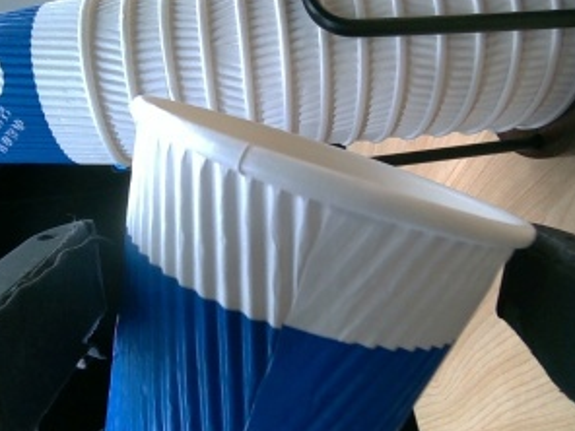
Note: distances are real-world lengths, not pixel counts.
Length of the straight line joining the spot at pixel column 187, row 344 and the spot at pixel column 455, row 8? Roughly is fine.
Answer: The distance is about 7 inches.
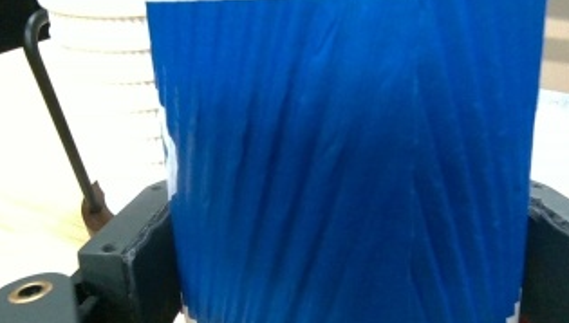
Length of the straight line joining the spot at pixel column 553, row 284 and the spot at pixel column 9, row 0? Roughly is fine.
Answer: The distance is about 56 inches.
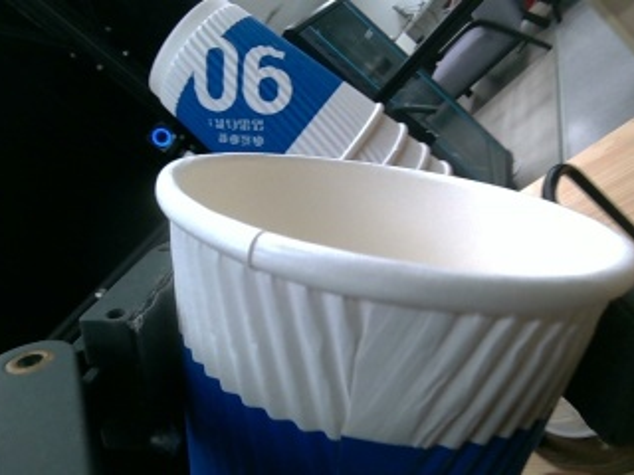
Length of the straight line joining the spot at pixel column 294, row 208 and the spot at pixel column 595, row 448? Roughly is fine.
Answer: The distance is about 9 inches.
